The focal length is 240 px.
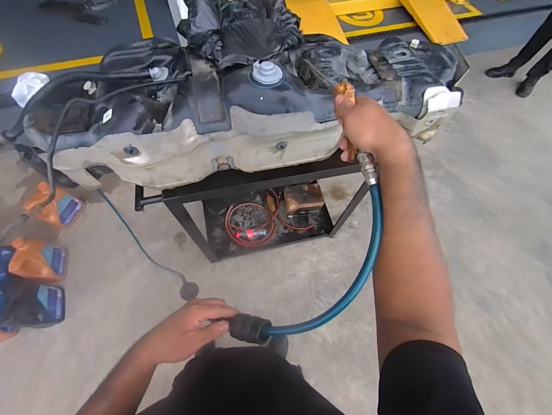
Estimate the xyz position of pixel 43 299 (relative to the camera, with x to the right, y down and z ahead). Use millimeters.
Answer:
(-1242, 491, 1280)

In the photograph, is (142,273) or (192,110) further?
(142,273)

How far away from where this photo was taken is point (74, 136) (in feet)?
1.951

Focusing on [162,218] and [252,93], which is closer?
[252,93]

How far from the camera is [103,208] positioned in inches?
65.38

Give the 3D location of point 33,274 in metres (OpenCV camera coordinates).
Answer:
(-1.307, 0.360, 1.294)

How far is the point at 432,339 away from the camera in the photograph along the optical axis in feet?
0.928

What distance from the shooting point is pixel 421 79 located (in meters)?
0.780

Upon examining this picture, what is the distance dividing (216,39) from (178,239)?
127.7 centimetres

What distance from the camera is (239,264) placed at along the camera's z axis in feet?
4.996

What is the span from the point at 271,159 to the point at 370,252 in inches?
18.61

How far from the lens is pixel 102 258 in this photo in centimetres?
157.0

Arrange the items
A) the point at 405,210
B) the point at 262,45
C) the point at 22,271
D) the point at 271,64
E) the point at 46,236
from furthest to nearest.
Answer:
the point at 46,236 → the point at 22,271 → the point at 262,45 → the point at 271,64 → the point at 405,210

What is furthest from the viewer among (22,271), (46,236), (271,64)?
(46,236)

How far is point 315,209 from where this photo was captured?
5.213 ft

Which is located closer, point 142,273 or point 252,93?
point 252,93

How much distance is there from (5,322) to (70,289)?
1.093 ft

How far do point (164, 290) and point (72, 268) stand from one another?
23.27 inches

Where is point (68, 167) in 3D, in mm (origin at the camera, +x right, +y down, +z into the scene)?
(-536, -104, 619)

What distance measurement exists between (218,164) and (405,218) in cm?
56.3

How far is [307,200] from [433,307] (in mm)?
1321

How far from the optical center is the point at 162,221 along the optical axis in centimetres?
164.7

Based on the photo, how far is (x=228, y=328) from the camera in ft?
1.245
